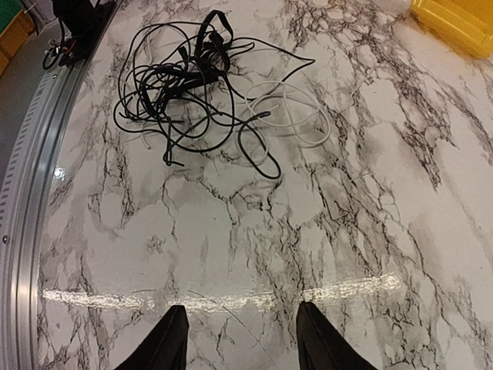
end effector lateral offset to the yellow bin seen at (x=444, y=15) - 25.4 centimeters right
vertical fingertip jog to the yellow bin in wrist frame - 18.1 centimeters up
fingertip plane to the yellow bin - 22.2 centimeters
